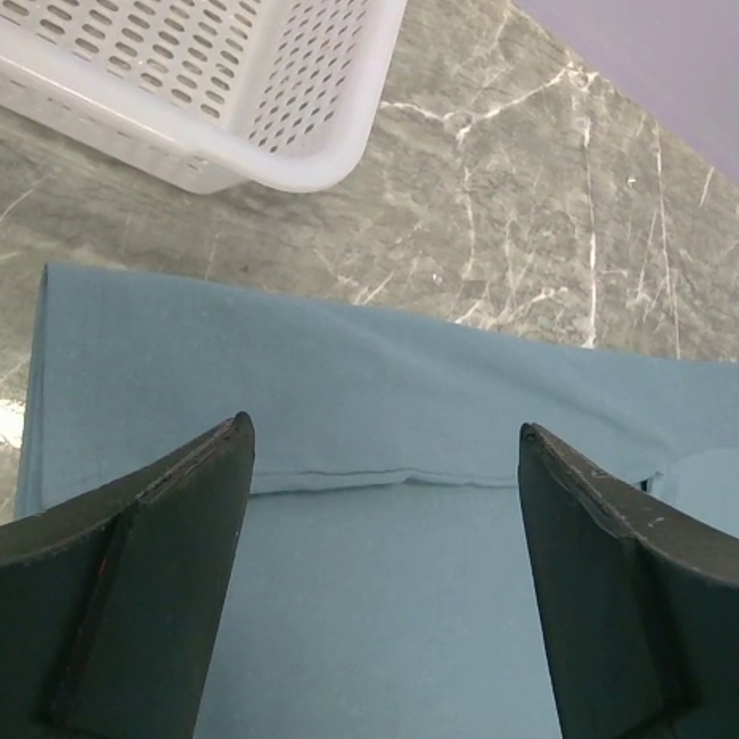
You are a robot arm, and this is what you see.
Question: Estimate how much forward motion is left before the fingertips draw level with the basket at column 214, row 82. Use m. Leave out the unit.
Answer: 0.253

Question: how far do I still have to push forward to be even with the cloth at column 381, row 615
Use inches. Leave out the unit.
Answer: 1.0

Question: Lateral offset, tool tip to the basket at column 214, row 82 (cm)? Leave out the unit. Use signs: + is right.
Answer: -10.5

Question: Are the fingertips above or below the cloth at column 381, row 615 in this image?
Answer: above

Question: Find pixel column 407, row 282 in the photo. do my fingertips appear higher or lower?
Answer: lower

